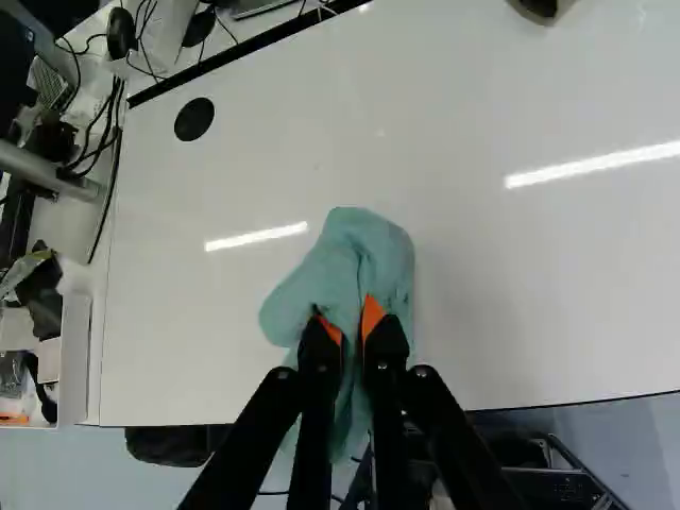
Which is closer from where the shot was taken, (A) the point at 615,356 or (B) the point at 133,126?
(A) the point at 615,356

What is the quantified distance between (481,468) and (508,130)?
350 mm

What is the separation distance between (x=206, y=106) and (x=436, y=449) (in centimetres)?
58.4

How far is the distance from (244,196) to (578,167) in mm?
432

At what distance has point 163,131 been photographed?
1.570 ft

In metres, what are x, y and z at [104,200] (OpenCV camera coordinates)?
(-0.546, -0.141, 0.557)

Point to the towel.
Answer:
(368, 250)

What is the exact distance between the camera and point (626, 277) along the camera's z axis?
0.797 feet

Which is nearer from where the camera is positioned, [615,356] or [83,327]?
[615,356]

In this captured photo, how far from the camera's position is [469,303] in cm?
27.8

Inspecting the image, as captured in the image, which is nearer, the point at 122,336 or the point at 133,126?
the point at 122,336

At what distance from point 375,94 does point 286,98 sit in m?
0.148

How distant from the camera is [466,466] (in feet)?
0.275

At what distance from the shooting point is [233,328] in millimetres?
353

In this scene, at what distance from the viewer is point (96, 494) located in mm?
1322

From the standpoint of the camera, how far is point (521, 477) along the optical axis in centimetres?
58.3

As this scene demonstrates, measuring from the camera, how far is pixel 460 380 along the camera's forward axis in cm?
26.5

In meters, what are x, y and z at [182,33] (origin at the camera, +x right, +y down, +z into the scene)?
(-0.335, -0.462, 0.496)
